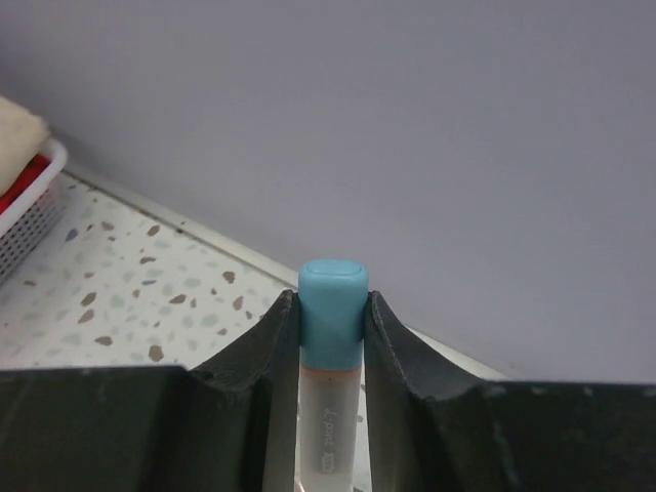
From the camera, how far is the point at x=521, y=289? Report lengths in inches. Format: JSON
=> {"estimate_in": 15.7}
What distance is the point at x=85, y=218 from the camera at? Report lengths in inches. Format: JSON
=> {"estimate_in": 21.5}
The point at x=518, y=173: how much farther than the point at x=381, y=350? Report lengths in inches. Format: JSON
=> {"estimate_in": 8.3}
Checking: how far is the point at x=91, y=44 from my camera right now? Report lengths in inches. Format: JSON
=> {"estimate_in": 15.4}
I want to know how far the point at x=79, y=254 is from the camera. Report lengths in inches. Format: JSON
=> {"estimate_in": 20.4}
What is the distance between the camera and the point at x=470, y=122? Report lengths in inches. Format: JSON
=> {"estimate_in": 11.3}
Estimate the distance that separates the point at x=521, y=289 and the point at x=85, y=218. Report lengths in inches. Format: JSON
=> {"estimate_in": 21.8}
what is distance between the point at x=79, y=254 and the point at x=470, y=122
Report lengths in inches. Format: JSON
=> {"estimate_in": 19.5}
